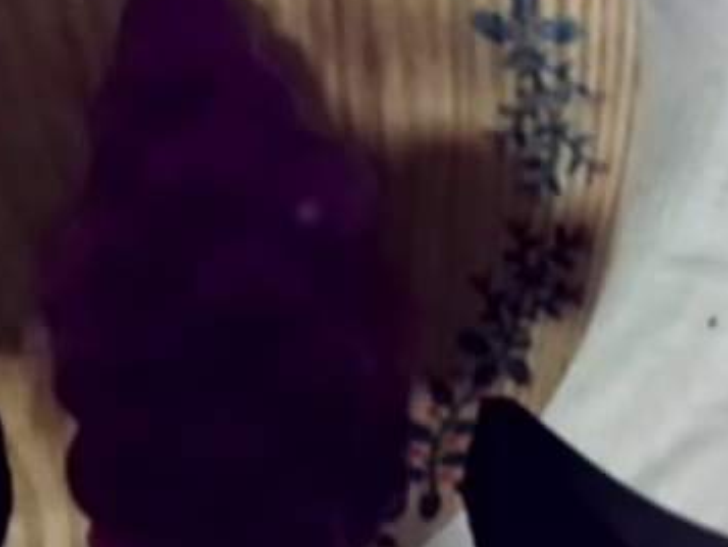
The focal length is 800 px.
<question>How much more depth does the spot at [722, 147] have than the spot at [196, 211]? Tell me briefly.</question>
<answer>Close to 5.4 centimeters.</answer>
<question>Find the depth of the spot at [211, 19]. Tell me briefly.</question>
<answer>Roughly 9.7 centimeters.</answer>
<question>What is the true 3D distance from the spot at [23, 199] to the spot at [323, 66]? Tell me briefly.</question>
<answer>About 6.3 centimeters, straight-line.</answer>
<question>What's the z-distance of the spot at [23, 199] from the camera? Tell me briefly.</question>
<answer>14.2 centimeters.</answer>
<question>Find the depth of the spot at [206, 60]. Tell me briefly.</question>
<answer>9.8 centimeters or so.</answer>
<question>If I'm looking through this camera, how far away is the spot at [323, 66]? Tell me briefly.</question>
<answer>Roughly 13.4 centimeters.</answer>
